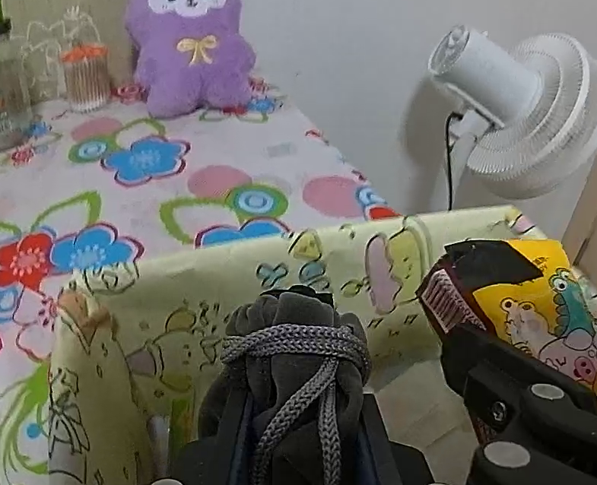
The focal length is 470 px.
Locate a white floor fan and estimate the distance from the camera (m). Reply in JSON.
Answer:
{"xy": [528, 109], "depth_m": 0.604}

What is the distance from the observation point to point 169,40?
459mm

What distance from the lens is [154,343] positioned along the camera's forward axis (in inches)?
6.55

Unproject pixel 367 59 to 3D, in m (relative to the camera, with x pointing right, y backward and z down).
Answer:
(0.109, -0.701, -0.292)

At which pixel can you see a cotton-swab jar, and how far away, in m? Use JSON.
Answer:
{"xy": [85, 79], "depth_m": 0.484}

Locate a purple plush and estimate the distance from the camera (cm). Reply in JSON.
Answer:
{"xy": [190, 33], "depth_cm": 46.2}

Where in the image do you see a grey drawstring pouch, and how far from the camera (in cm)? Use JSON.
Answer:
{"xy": [285, 345], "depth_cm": 11.3}

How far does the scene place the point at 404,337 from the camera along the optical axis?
21.2 cm

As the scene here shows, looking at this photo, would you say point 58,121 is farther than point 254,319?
Yes

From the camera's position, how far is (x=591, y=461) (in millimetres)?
58

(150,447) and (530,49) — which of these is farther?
(530,49)

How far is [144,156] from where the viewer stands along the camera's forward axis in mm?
416

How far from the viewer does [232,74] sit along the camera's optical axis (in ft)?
1.603

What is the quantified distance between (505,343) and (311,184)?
0.296m

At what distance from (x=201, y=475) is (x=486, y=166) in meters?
0.673

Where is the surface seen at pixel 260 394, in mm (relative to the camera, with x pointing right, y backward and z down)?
(-9, -109, 36)

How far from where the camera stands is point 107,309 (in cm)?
15.1

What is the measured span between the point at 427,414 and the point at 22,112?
0.483 meters

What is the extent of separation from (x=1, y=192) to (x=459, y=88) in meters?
0.582

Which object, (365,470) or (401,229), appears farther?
(401,229)

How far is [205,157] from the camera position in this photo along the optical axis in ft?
1.370
